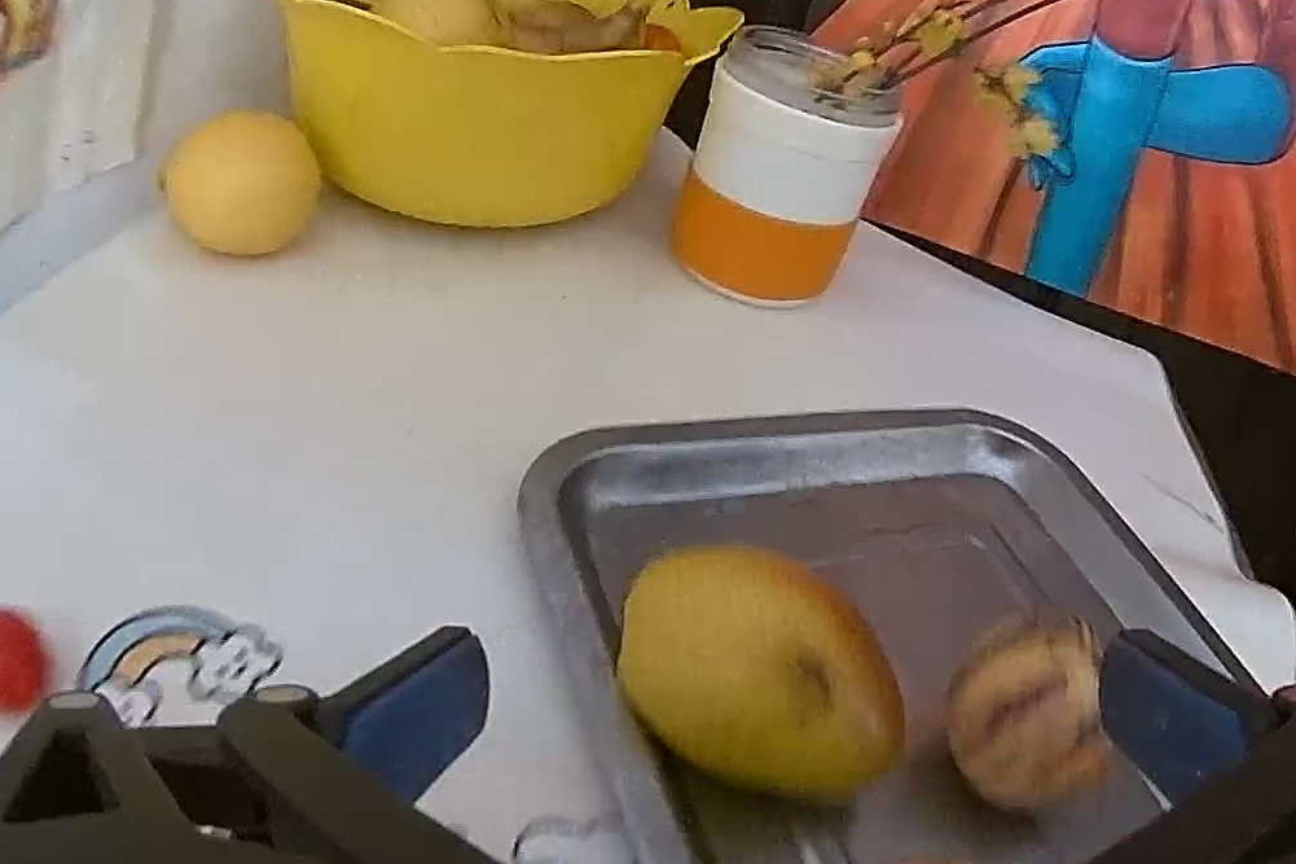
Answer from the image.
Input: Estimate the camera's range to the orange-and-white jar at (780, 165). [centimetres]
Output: The distance from the camera to the orange-and-white jar at (780, 165) is 37.7 centimetres.
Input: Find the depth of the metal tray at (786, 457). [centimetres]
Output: Relative to the camera, the metal tray at (786, 457) sits at a depth of 31.5 centimetres.
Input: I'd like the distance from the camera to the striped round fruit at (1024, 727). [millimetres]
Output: The striped round fruit at (1024, 727) sits 214 millimetres from the camera.
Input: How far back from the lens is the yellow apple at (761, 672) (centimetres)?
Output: From the viewpoint of this photo, the yellow apple at (761, 672) is 19.6 centimetres away.
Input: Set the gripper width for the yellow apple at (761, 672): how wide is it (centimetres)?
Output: The yellow apple at (761, 672) is roughly 6.6 centimetres across.
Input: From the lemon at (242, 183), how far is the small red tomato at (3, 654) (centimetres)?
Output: The actual distance between the lemon at (242, 183) and the small red tomato at (3, 654) is close to 20.2 centimetres.
